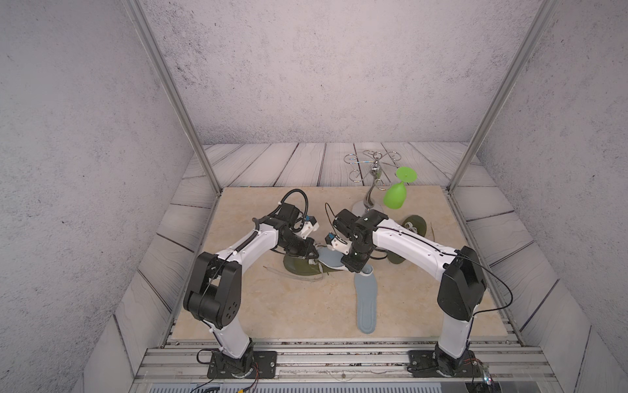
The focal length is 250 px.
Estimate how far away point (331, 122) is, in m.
1.012
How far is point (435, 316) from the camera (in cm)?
85.0
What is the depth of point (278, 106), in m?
0.957
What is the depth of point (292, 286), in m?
0.912
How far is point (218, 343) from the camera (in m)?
0.584
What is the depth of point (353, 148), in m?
1.107
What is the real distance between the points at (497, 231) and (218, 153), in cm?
120.7
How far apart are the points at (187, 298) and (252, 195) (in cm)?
78.4
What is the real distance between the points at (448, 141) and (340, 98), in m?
0.518
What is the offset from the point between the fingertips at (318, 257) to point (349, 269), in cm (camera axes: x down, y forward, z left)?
2.8, -5.4, -10.1
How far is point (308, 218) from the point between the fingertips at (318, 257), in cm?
14.4
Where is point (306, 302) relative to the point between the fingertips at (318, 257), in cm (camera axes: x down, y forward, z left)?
16.1, 0.8, 4.2
